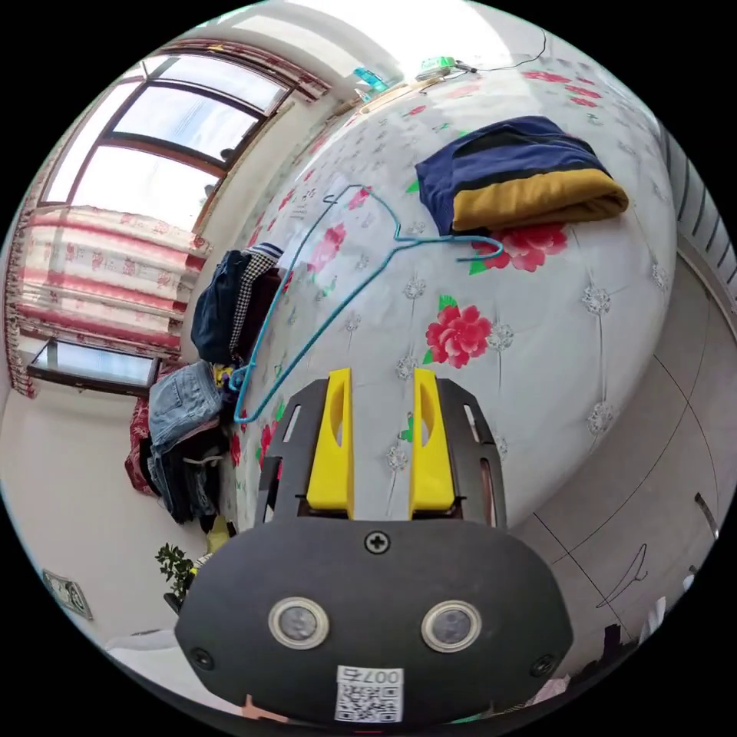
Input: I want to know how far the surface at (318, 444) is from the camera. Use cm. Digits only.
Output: 7.6
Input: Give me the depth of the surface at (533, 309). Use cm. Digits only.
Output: 18.3
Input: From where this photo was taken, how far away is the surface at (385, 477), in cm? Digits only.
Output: 26.0
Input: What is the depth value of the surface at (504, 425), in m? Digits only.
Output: 0.188
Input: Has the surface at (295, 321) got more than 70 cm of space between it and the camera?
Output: No.
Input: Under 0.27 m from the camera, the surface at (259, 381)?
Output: No.
